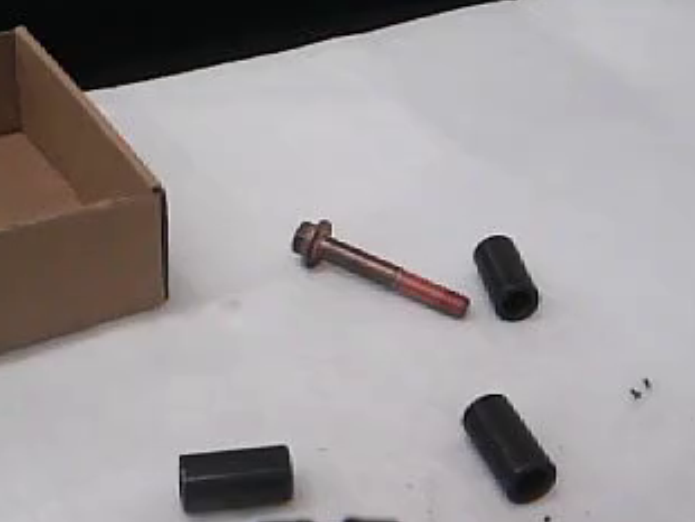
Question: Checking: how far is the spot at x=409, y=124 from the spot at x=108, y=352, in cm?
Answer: Roughly 13.9 cm in a straight line.

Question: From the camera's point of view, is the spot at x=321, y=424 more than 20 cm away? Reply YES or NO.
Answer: YES

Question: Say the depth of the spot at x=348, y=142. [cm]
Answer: Roughly 36.5 cm.

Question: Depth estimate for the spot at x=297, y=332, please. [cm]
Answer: Maybe 30.1 cm.

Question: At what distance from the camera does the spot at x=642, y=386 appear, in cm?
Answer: 30.2 cm or so.

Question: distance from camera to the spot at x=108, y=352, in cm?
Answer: 29.0 cm or so.

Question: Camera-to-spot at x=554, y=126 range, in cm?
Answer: The depth is 38.3 cm.

